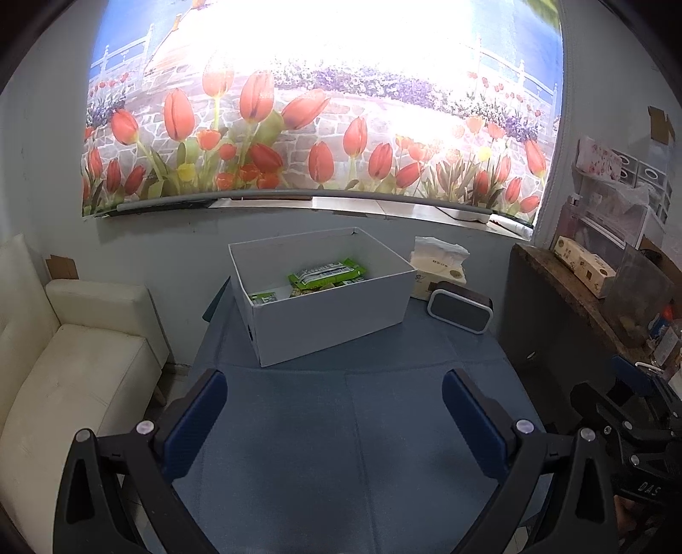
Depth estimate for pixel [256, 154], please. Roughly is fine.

The camera depth at pixel [256, 154] is 52 centimeters.

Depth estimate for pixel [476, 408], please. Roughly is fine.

The camera depth at pixel [476, 408] is 8 centimeters.

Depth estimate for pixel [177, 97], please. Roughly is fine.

The camera depth at pixel [177, 97] is 39 centimeters.

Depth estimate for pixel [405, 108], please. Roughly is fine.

The camera depth at pixel [405, 108] is 49 centimeters.

